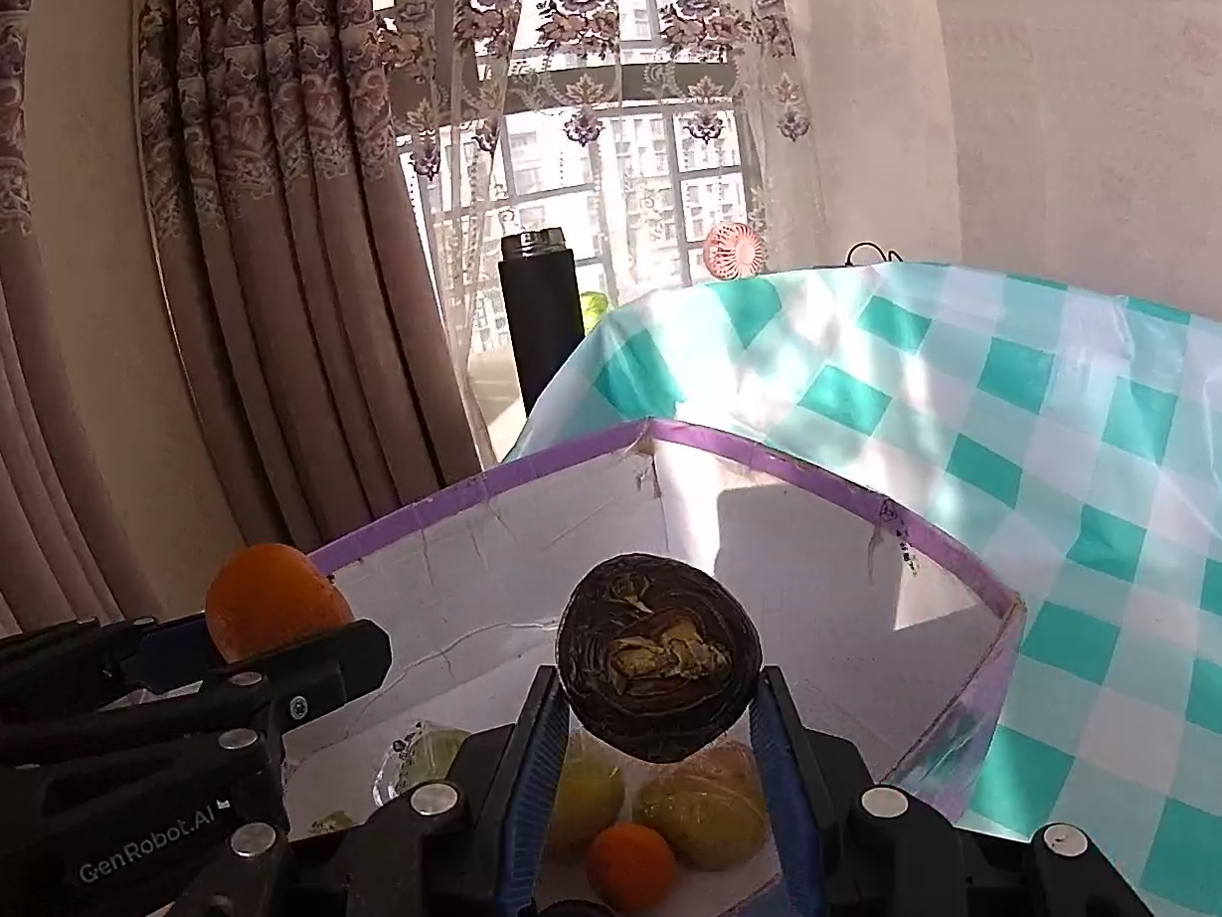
Operator: If you cut the picture in two and binned the half without the orange at (269,599), which half, left or right, did you bin?
Robot: right
Operator: If this photo were printed on thin paper and held up to a light, would the orange at (269,599) look to the left or right of the dark brown round fruit at (656,653) when seen from the back?
Robot: right
Operator: To drag the teal-and-white checked cloth at (1164,505) away from the centre of the photo, which way should it be pulled, right or left?
Robot: right
